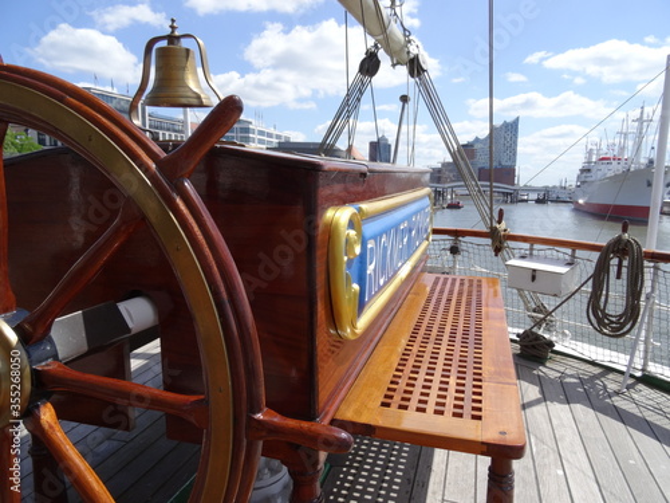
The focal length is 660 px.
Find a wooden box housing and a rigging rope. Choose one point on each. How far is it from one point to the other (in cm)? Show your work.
Wooden box housing: at (296, 262), depth ≈ 183.8 cm
Rigging rope: at (603, 287), depth ≈ 353.4 cm
Gap in the image plane ≈ 154.5 cm
Depth gap = 353.4 - 183.8 = 169.6 cm
Straight-line distance = √(gap in the image plane² + depth gap²) = √(154.5² + 169.6²) = 229.4 cm
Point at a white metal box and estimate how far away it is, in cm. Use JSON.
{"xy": [542, 274], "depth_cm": 357.0}
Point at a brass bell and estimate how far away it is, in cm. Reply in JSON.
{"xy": [173, 75], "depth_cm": 240.9}
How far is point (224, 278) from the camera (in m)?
1.593
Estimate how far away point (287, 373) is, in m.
1.909
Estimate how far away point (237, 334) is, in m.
1.600
